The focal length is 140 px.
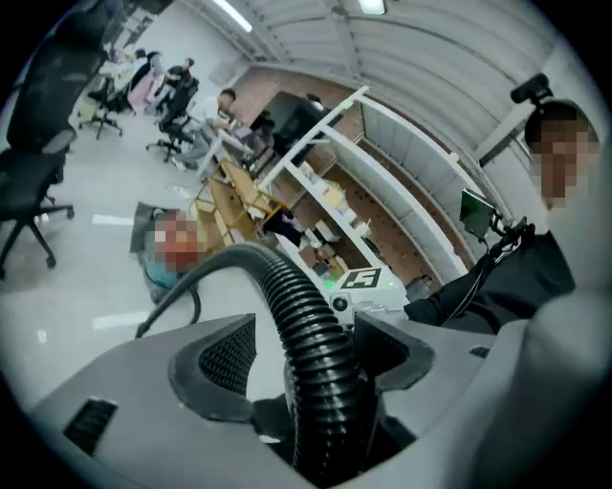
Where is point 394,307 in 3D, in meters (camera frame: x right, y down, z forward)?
(0.106, 0.078, 0.153)

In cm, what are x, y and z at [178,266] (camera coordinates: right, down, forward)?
(-65.7, 12.0, 59.1)

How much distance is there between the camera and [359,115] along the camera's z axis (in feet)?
4.881

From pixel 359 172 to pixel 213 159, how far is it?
2942 mm

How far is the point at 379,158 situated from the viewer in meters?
1.395

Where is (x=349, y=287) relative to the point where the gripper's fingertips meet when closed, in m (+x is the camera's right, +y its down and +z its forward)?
(0.049, 0.007, 0.077)

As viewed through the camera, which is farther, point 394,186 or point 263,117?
point 263,117

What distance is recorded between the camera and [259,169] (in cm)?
170.2

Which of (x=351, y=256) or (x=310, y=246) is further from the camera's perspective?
(x=351, y=256)

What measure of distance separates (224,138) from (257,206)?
1.515 m

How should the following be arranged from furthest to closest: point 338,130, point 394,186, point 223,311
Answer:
point 338,130
point 223,311
point 394,186

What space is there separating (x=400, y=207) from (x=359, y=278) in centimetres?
112.0

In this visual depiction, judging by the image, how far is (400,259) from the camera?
1.376 meters

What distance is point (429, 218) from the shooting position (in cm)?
73.7

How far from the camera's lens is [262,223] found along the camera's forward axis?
1135 mm

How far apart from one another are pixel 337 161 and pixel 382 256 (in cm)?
120.3

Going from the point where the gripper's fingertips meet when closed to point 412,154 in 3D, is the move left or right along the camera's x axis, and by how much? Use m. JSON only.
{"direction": "right", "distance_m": 0.899}

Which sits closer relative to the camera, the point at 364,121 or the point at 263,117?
the point at 364,121

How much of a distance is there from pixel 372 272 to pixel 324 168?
67.43 inches

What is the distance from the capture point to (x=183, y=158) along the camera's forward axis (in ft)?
4.840

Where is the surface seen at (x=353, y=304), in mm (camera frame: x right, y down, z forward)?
(58, 77, 172)

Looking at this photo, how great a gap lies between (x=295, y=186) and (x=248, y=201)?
1.093 meters

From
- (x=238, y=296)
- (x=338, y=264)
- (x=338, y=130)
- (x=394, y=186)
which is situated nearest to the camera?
(x=394, y=186)

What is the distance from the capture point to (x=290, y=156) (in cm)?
111.1

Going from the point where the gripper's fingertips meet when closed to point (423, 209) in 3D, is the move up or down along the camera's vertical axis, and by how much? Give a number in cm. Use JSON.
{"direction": "up", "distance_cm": 26.4}

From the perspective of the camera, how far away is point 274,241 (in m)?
1.398

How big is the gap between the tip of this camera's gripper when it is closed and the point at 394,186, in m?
0.993
